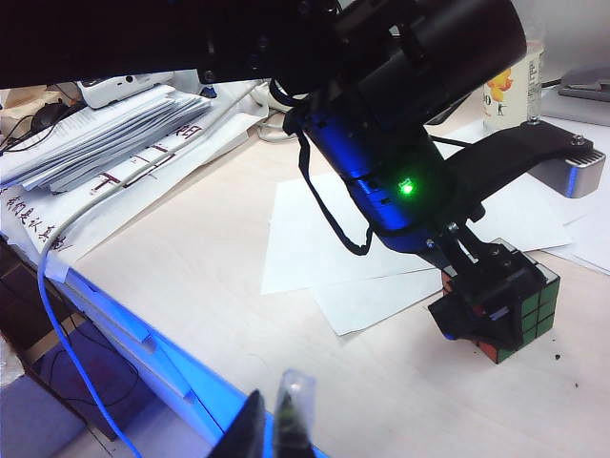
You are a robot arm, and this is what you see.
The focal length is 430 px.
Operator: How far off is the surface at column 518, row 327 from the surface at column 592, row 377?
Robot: Somewhere around 0.081 metres.
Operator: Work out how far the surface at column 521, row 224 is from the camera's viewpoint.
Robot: Its depth is about 0.430 metres.
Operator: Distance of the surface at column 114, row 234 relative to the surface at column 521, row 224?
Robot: The distance is about 0.511 metres.
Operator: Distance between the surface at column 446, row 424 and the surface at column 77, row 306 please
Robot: I get 1.064 metres.
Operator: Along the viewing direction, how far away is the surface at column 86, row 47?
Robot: Estimated at 0.183 metres.
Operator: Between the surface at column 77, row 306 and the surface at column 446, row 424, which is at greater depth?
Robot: The surface at column 77, row 306 is more distant.
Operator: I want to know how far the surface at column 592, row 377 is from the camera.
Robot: It's 0.303 metres away.
